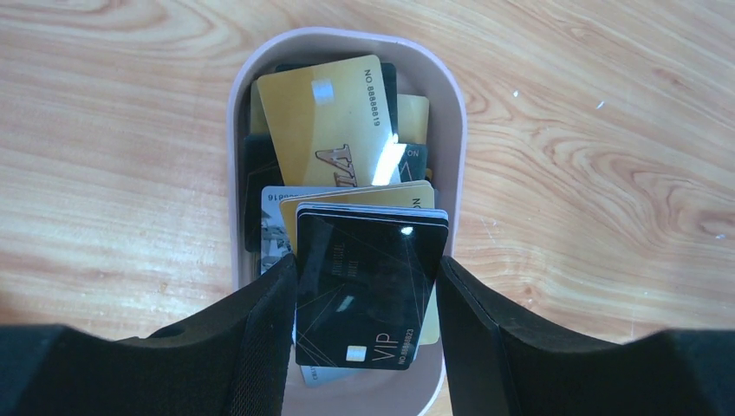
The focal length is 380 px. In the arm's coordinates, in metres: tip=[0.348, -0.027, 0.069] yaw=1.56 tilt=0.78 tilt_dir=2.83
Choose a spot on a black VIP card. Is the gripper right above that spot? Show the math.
Black VIP card: pixel (371, 251)
Spot straight below the gripper: (372, 258)
Offset right in the image ≈ -0.004 m
Offset up in the image ≈ 0.006 m
Image right, in the arm's axes = (cos(yaw), sin(yaw)) = (cos(1.56), sin(1.56)) = (0.011, 1.000)
Image up, in the arm's axes = (-sin(yaw), cos(yaw)) = (-1.000, 0.011)
Move = offset right × image right + offset up × image up = -0.004 × (0.011, 1.000) + 0.006 × (-1.000, 0.011) = (-0.006, -0.004) m
New position = tip + move = (0.348, -0.027) + (-0.006, -0.004) = (0.342, -0.031) m
Length of the move = √((-0.006)² + (-0.004)²) = 0.007 m
Lined up (within 0.02 m)? 0.007 < 0.02, so yes
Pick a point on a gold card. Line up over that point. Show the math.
Gold card: pixel (325, 104)
Spot straight below the gripper: (372, 258)
Offset right in the image ≈ -0.015 m
Offset up in the image ≈ 0.062 m
Image right, in the arm's axes = (cos(yaw), sin(yaw)) = (cos(1.56), sin(1.56)) = (0.011, 1.000)
Image up, in the arm's axes = (-sin(yaw), cos(yaw)) = (-1.000, 0.011)
Move = offset right × image right + offset up × image up = -0.015 × (0.011, 1.000) + 0.062 × (-1.000, 0.011) = (-0.062, -0.014) m
New position = tip + move = (0.348, -0.027) + (-0.062, -0.014) = (0.286, -0.041) m
Length of the move = √((-0.062)² + (-0.014)²) = 0.064 m
Lined up before the move (within 0.02 m)? 0.064 ≥ 0.02, so no
